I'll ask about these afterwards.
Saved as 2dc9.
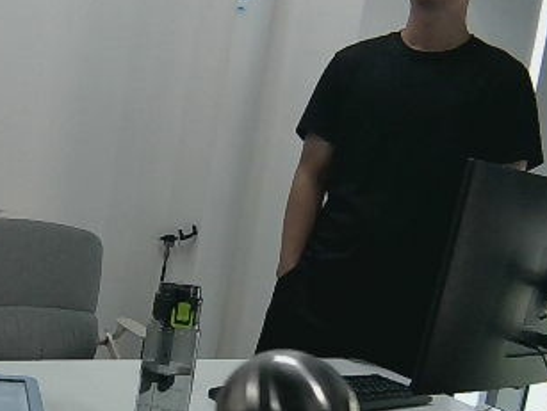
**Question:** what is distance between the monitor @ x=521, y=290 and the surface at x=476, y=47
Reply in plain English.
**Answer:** 0.76 m

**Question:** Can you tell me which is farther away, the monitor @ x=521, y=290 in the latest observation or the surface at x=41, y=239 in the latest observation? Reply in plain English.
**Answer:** The surface at x=41, y=239 in the latest observation, it's more distant.

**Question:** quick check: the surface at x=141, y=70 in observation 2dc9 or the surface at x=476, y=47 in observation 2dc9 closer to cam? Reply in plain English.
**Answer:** The surface at x=476, y=47 in observation 2dc9 is in front.

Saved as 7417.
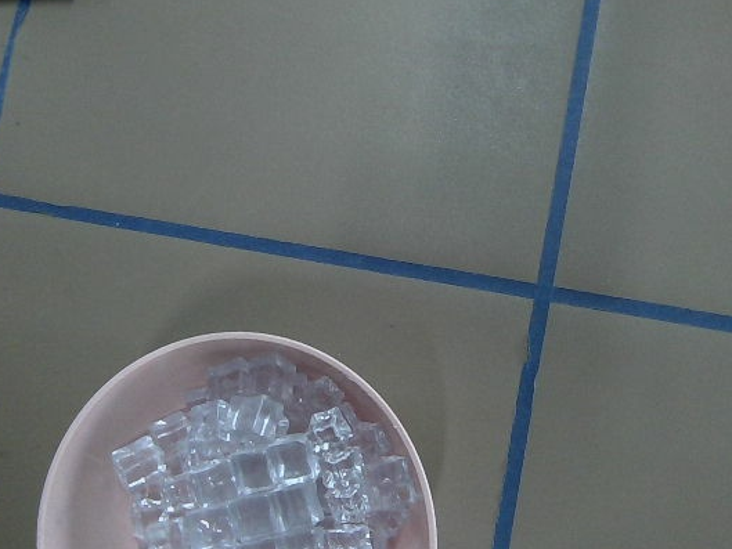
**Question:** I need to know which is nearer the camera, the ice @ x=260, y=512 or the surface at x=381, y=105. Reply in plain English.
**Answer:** The ice @ x=260, y=512 is in front.

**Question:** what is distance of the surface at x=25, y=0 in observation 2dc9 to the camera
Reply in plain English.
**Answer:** The camera is 2.55 m from the surface at x=25, y=0 in observation 2dc9.

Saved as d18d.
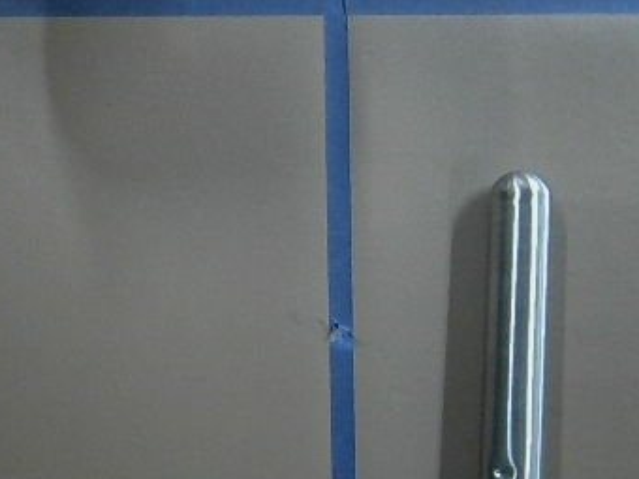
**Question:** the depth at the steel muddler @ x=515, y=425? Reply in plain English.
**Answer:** 0.36 m.

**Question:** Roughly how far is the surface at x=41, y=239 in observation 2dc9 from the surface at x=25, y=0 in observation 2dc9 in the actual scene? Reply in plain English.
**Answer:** About 0.75 m apart.

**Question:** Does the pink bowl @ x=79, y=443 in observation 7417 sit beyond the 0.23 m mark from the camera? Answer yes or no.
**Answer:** Yes.

